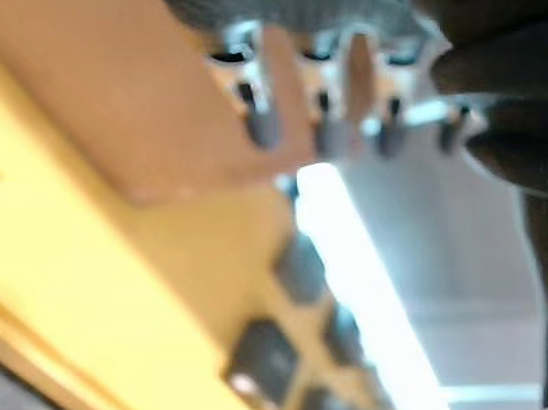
What depth does the camera see pixel [459, 64] at in inches?
2.5 inches
Compute the norm of the vector from pixel [249, 51] to pixel [347, 24]. I need it in inches.
2.1 inches
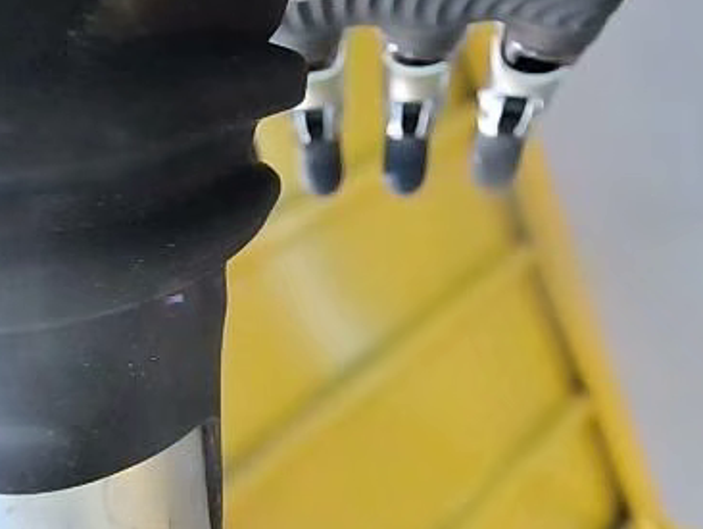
What depth does the camera see pixel [275, 100] at in inches?
2.7 inches
Compute the norm of the vector from pixel [141, 468] to pixel [171, 439]. I need it in inches.
0.2 inches
